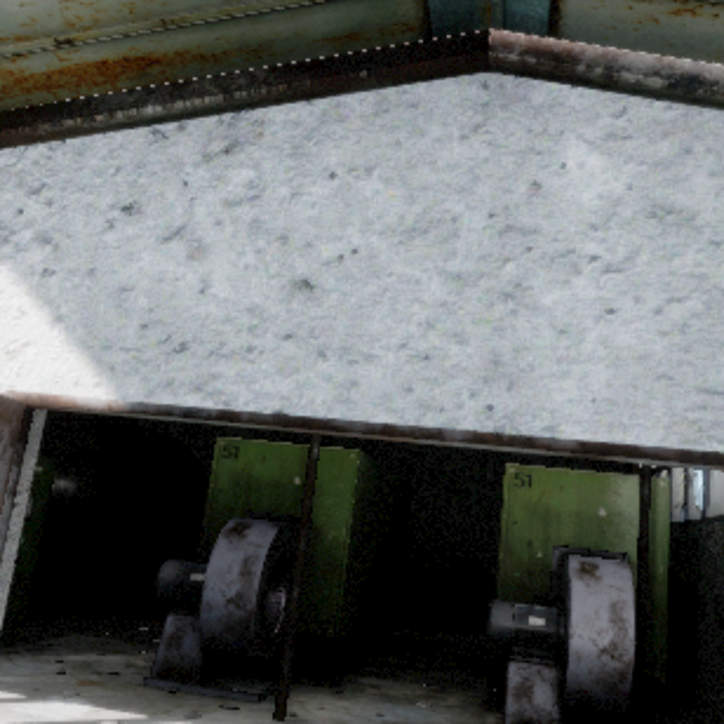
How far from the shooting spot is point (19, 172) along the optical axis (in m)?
2.17

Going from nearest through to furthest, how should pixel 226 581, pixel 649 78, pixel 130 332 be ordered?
pixel 649 78 < pixel 130 332 < pixel 226 581

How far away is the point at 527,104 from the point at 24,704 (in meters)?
7.54

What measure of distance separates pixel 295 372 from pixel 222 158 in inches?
25.3

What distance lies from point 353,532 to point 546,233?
859 cm

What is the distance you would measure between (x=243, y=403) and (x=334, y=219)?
0.53 m

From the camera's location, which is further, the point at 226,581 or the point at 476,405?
the point at 226,581

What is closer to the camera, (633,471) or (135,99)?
(135,99)

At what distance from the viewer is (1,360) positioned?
2035mm

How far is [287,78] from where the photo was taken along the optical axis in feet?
6.32

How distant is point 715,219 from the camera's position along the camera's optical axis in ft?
5.80

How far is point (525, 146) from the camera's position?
190 centimetres

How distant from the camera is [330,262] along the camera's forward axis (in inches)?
75.9

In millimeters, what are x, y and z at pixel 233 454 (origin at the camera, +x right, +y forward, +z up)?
(-1742, 10361, -1267)

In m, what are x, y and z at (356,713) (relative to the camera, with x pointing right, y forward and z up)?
(-0.05, 8.25, -3.85)

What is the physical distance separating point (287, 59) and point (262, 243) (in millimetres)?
474

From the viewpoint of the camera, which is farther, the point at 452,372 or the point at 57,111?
the point at 57,111

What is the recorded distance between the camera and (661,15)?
164 cm

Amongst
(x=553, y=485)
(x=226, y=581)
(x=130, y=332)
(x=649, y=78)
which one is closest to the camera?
(x=649, y=78)

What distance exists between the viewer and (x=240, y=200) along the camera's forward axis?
2.02m

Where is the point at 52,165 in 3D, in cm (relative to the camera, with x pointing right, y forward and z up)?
(-87, 215, 56)

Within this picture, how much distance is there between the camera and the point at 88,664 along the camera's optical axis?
30.5 feet

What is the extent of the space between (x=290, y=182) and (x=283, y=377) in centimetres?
53
